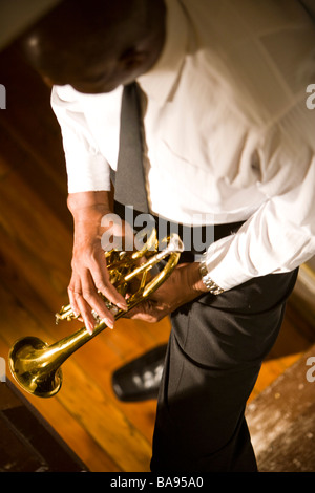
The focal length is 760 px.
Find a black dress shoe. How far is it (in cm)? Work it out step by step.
Location: (140, 377)
Edges: (119, 399), (166, 346)
Size in pixels = √((166 - 119)² + (399 - 346)²) = 71 px
Actual size ≈ 22.0 cm
Distance from the camera = focal length · actual size / size in pixels = 760 · 22.0 / 71 = 235.5 cm
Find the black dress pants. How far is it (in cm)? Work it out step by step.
Location: (216, 377)
Edges: (181, 471), (256, 278)
Size in pixels = √((256 - 181)² + (471 - 278)²) = 207 px
Actual size ≈ 51.5 cm
Distance from the camera = focal length · actual size / size in pixels = 760 · 51.5 / 207 = 189.1 cm
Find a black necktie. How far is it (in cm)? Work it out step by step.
Location: (130, 153)
Edges: (130, 84), (135, 209)
Size in pixels = √((135 - 130)² + (209 - 84)²) = 125 px
Actual size ≈ 26.5 cm
Distance from the camera = focal length · actual size / size in pixels = 760 · 26.5 / 125 = 161.1 cm
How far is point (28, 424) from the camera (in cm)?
198.5
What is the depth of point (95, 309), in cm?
179.3
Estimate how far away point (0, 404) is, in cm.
188.1
